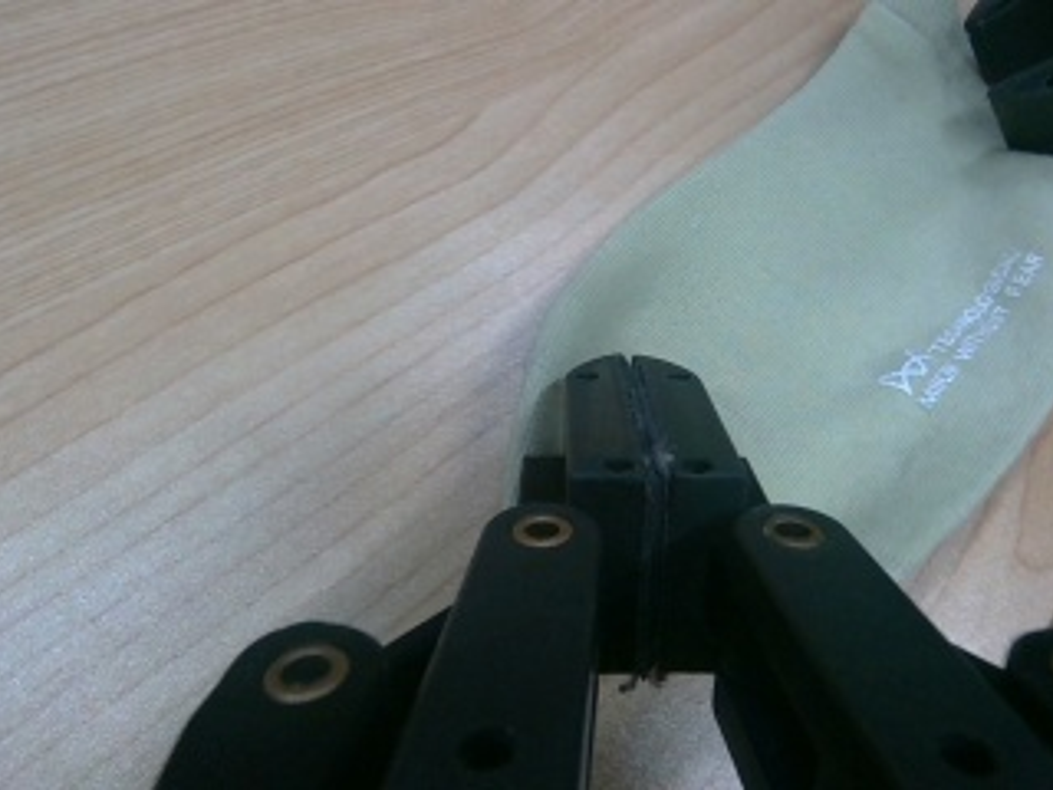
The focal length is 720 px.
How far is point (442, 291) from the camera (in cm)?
12.6
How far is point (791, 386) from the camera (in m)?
0.108
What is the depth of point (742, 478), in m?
0.075
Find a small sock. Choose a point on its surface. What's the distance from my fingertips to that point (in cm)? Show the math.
Where the fingertips would meet: at (620, 443), depth ≈ 11.4 cm
Small sock: at (876, 264), depth ≈ 13.8 cm
Forward = object depth - fingertip depth = 13.8 - 11.4 = 2.4 cm
Right of the fingertips ≈ 5.2 cm
Down from the fingertips ≈ -3.3 cm
Distance = sqrt(forward^2 + right^2 + down^2) = sqrt(2.4^2 + 5.2^2 + (-3.3)^2) = 6.6 cm
